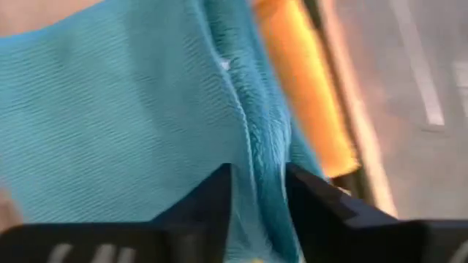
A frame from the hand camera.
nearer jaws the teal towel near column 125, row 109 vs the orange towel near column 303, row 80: The orange towel.
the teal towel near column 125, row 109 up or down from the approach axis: Up.
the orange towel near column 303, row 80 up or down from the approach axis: Up.
